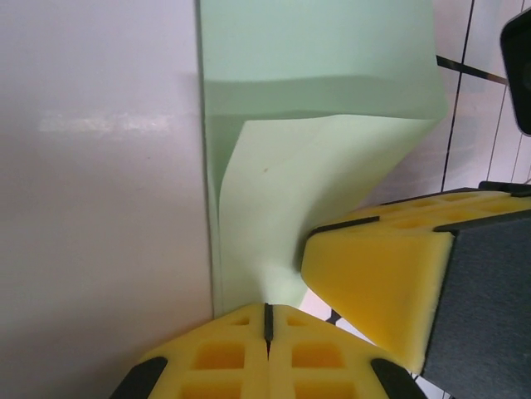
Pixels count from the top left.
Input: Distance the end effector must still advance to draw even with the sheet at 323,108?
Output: 1.2 inches forward.
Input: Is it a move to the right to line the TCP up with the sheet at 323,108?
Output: yes
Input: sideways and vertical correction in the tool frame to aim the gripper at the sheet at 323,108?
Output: 0.6 inches right / 2.1 inches up.
